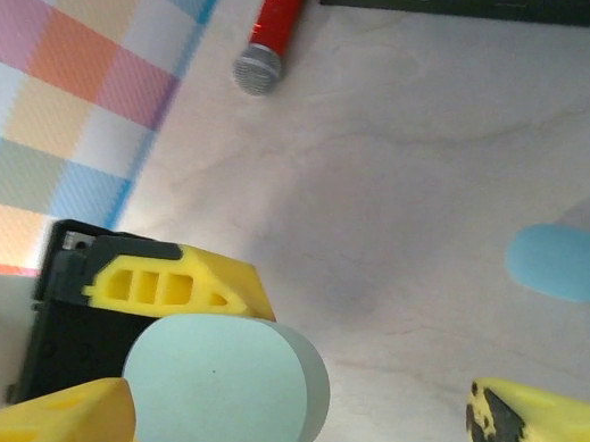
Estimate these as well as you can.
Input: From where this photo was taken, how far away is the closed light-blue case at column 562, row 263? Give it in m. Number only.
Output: 0.255
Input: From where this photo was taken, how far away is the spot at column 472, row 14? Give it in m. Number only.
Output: 0.351
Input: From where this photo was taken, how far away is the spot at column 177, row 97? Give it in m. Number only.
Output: 0.622
